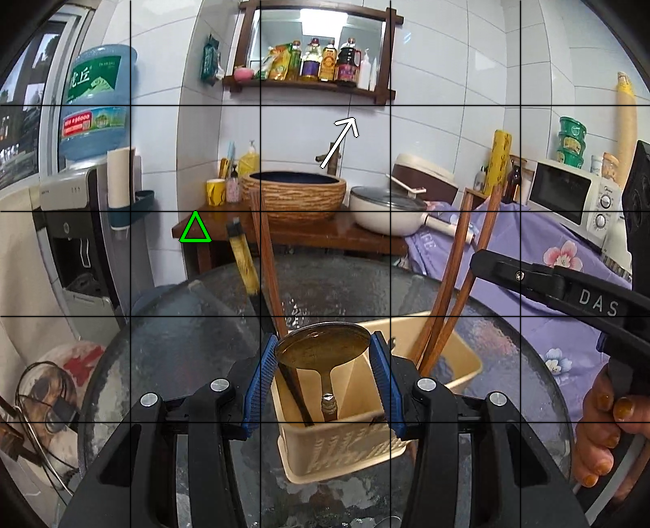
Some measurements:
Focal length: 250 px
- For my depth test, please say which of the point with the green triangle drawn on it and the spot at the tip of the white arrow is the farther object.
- The spot at the tip of the white arrow, by depth.
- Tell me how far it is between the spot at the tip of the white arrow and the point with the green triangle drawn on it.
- Looks like 32.0 in.
